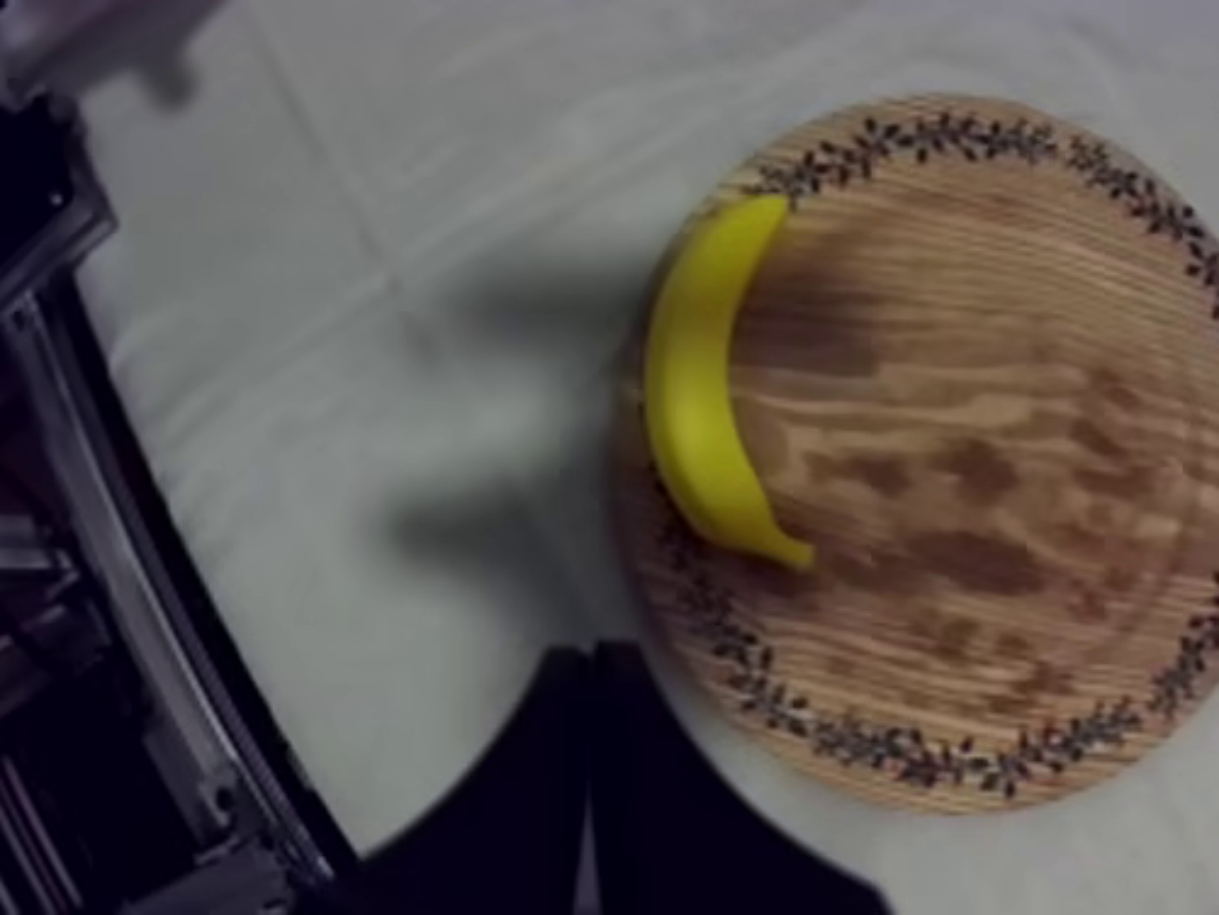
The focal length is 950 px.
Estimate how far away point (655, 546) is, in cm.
37.1
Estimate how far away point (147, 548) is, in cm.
39.4
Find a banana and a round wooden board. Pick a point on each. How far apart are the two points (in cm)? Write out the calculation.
Banana: pixel (697, 448), depth ~ 34.1 cm
Round wooden board: pixel (1003, 380), depth ~ 37.5 cm
Offset across the image ~ 13.6 cm
Depth offset = 37.5 - 34.1 = 3.4 cm
Distance = sqrt(offset across the image**2 + depth offset**2) = sqrt(13.6**2 + 3.4**2) = 14.0 cm
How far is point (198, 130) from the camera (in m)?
0.411
